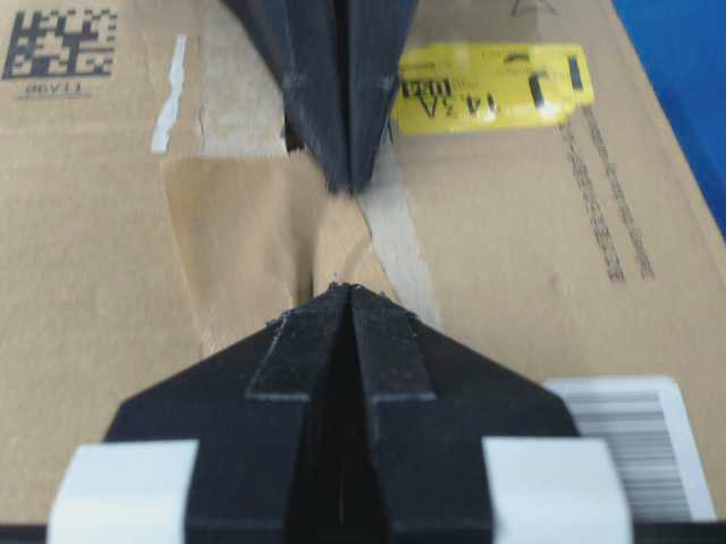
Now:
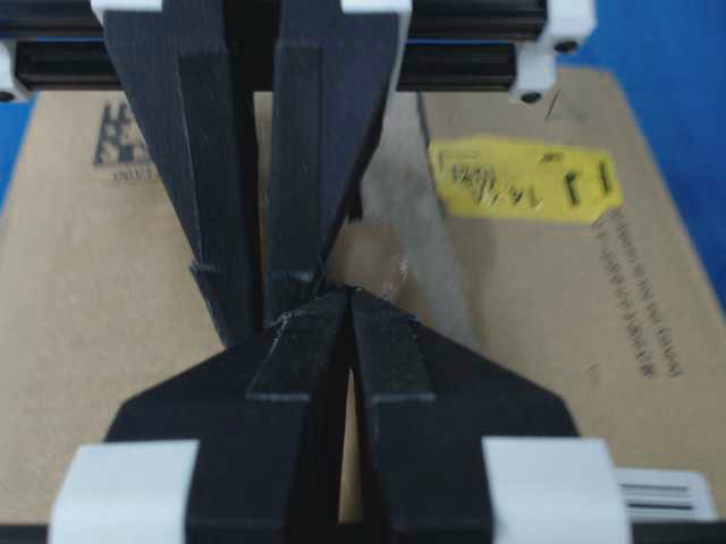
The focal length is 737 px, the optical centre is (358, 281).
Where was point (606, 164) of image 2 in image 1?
[576, 59]
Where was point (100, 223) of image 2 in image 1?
[12, 143]
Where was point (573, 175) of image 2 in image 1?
[538, 74]
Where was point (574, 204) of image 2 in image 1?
[538, 106]
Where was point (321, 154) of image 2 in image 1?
moved
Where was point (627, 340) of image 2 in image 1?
[593, 246]
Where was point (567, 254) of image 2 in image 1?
[529, 156]
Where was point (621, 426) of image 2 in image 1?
[584, 339]
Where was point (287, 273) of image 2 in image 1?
moved
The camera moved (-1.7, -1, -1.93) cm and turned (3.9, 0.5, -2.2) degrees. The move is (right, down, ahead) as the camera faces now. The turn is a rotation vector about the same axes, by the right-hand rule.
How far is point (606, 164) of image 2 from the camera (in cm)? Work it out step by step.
Same point in image 1: (576, 59)
Lens distortion: small
Without the rotation = (576, 59) rotated by (-3.9, -0.5, 2.2) degrees = (573, 121)
Shift in y = 121 - 164 = -43 px
Pixels from centre = 121 - 281 = -160 px
Depth = (focal length * move down - pixels from centre * move ahead) / shift = (737 * (-1) - (-160) * (-1.93)) / (-43) = (-737 - 308.8) / (-43) = -1045.8 / (-43) = 24.3 cm
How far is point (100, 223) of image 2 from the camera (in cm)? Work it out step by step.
Same point in image 1: (12, 143)
Lens distortion: small
Without the rotation = (12, 143) rotated by (-3.9, -0.5, 2.2) degrees = (13, 181)
Shift in x = 13 - 100 = -87 px
Pixels from centre = 13 - 358 = -345 px
Depth = (focal length * move right - pixels from centre * move ahead) / shift = (737 * (-1.7) - (-345) * (-1.93)) / (-87) = (-1252.9 - 665.85) / (-87) = -1918.75 / (-87) = 22.1 cm
